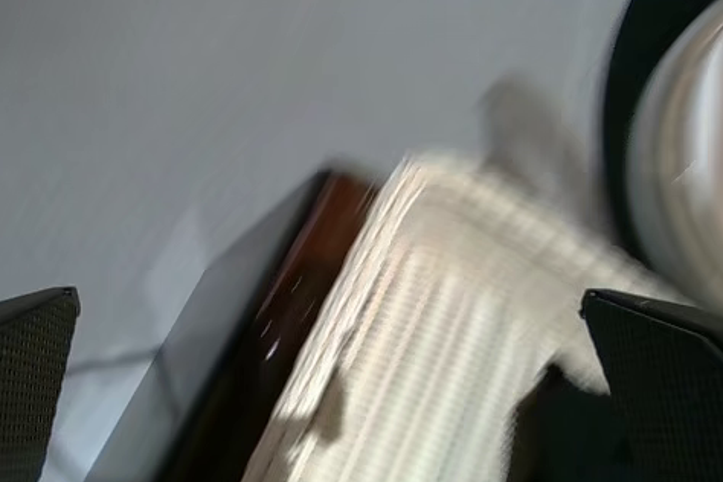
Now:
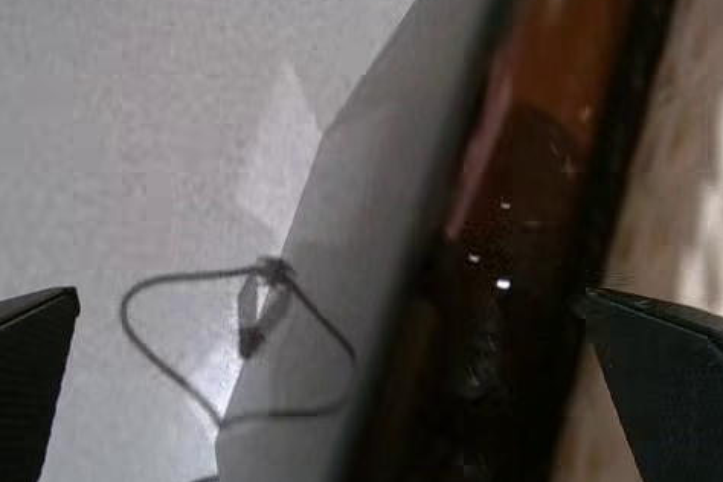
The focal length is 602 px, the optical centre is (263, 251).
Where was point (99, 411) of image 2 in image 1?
out of view
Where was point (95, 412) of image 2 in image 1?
out of view
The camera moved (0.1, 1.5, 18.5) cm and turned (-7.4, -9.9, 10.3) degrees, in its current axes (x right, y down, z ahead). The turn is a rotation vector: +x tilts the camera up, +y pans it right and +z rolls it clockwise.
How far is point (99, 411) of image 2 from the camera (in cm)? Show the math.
Match in image 1: out of view, so can't triangulate
Estimated depth ≈ 46.7 cm
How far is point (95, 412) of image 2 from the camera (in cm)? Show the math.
Match in image 1: out of view, so can't triangulate
Estimated depth ≈ 46.7 cm
